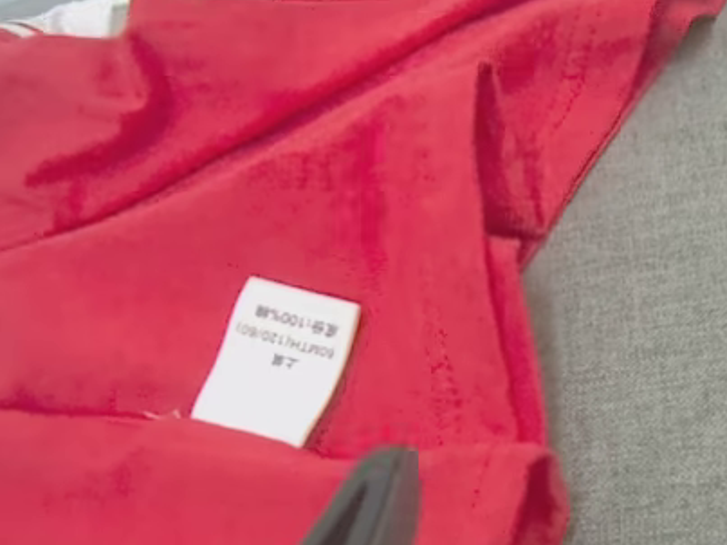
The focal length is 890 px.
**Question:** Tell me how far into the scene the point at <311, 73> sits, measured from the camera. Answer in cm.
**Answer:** about 25.5cm

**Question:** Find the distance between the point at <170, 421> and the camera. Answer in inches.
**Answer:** about 7.8in

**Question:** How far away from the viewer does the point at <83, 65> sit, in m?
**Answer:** about 0.269m

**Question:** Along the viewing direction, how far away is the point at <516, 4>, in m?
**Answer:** about 0.253m

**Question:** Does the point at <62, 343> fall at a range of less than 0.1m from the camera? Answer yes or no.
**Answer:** no

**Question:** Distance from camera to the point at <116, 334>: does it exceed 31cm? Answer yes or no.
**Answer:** no

